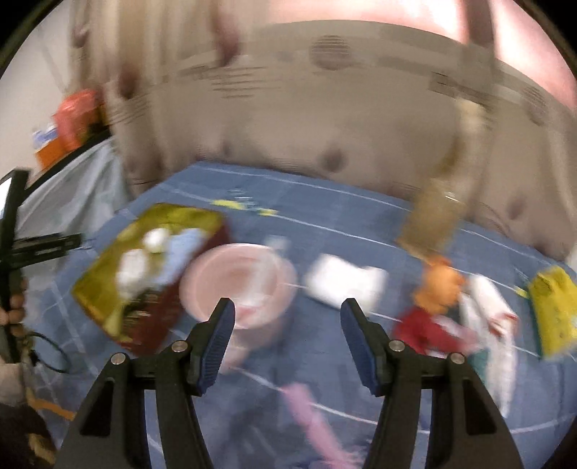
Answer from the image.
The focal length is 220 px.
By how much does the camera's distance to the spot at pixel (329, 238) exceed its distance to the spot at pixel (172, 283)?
11.7 centimeters
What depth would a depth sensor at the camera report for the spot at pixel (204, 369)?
6.5 centimeters
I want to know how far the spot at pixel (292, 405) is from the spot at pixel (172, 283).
18.1 centimeters
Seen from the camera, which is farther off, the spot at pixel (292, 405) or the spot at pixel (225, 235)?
the spot at pixel (225, 235)
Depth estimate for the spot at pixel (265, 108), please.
42.6 centimeters
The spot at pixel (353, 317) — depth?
9.4 centimeters
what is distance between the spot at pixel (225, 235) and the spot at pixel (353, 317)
26.3 centimeters
